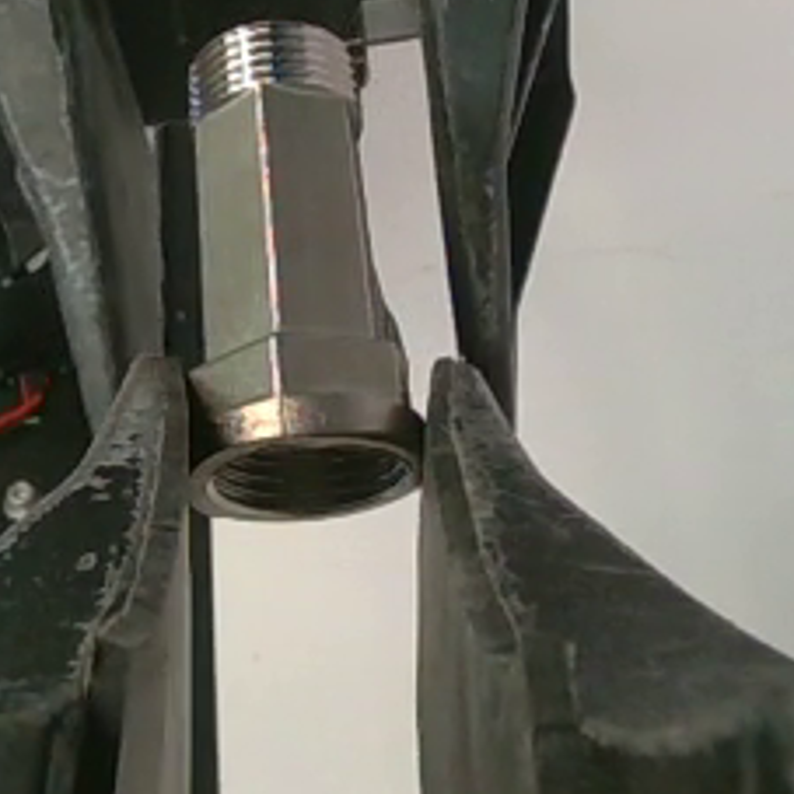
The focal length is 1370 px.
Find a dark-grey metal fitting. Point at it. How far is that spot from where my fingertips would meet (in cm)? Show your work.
Where the fingertips would meet: at (318, 392), depth ≈ 14.9 cm
Dark-grey metal fitting: at (306, 379), depth ≈ 13.6 cm
Forward = object depth − fingertip depth = 13.6 − 14.9 = -1.3 cm
Right of the fingertips ≈ -0.1 cm
Down from the fingertips ≈ -0.3 cm
Distance = √(forward² + right² + down²) = √((-1.3)² + (-0.1)² + (-0.3)²) = 1.3 cm
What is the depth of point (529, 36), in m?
0.192
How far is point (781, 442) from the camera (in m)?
0.511
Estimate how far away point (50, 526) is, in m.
0.098
